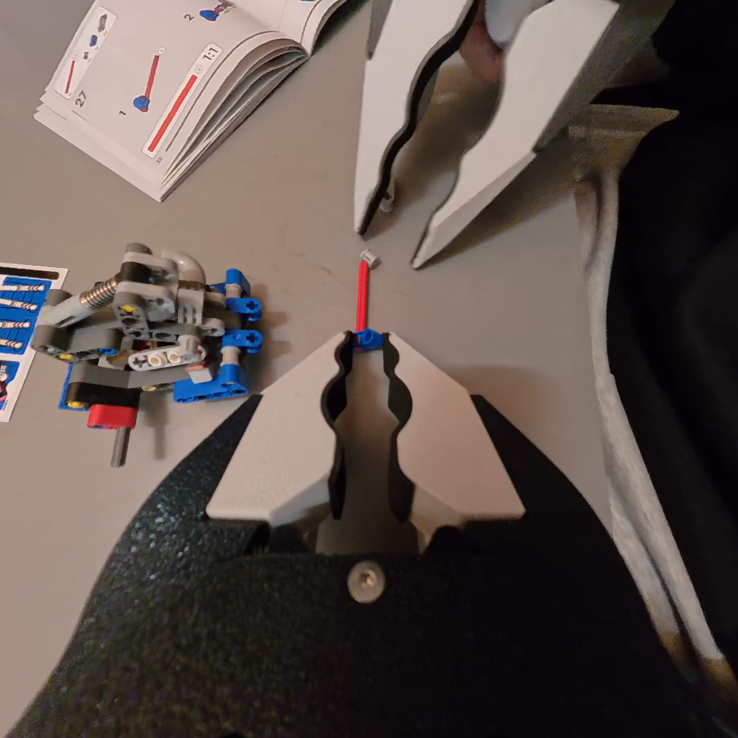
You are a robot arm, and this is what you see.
How far does the camera sit from point (158, 263), in cm?

10.4 cm

Under 43 cm from the camera, point (210, 173)?

Yes

Depth difference? point (622, 529) vs. point (507, 320). Measure in cm.

3.6 cm

What's the as-the-crow-flies distance from point (622, 529) to point (158, 263), in cm?

28.2 cm

In terms of distance to the camera, which is greater: point (667, 548) or point (727, 400)?

Point (667, 548)

